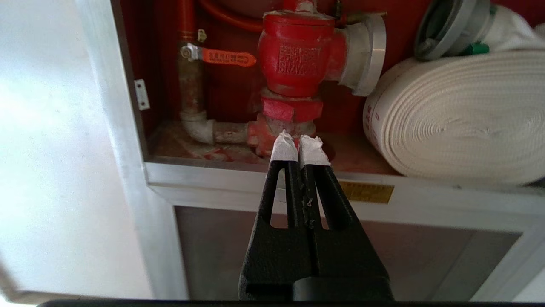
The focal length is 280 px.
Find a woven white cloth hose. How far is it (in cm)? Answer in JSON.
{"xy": [454, 110], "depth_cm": 39.0}
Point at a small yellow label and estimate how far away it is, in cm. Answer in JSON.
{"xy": [362, 192], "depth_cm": 41.0}
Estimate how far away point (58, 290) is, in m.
0.94
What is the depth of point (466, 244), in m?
0.47
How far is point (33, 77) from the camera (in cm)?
56.6
